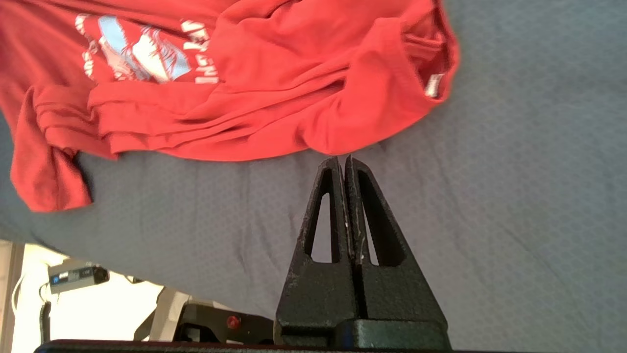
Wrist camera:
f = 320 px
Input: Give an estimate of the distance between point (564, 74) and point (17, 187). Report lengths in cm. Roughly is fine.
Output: ~55 cm.
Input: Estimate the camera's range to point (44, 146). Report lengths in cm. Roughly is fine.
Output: ~36 cm.
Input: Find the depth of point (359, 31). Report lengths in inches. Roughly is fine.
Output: ~10 in.
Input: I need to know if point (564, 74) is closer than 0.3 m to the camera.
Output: Yes.
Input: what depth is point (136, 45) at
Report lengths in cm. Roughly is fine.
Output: ~33 cm.
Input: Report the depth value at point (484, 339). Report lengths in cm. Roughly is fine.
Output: ~23 cm.
